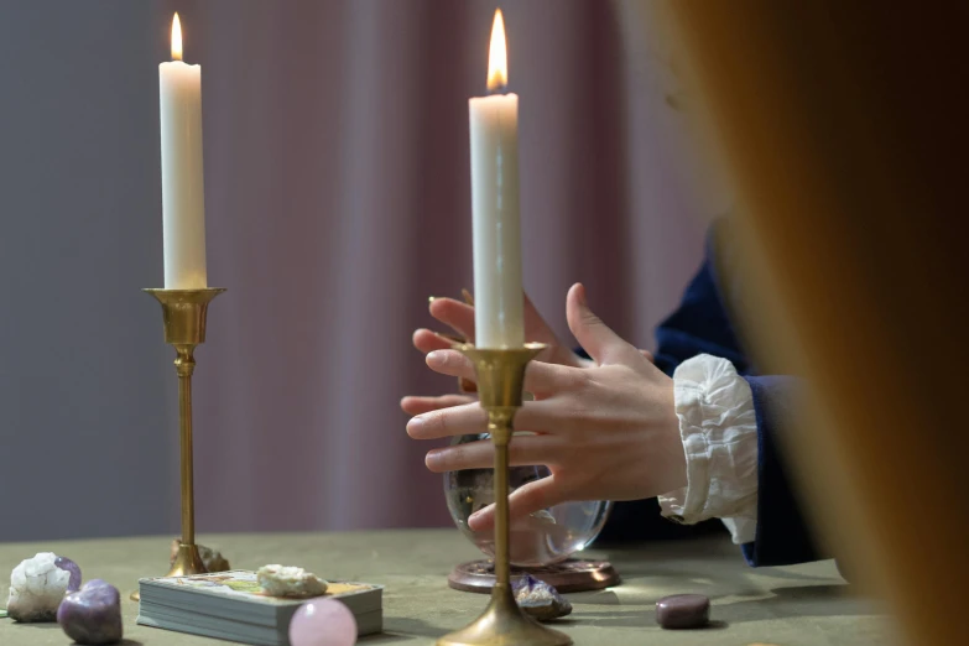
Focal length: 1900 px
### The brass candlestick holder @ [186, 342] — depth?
1138 mm

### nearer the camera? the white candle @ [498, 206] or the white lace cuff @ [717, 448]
the white candle

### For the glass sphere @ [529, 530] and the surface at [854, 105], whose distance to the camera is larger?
the glass sphere @ [529, 530]

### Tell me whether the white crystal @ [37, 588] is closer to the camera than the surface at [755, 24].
no

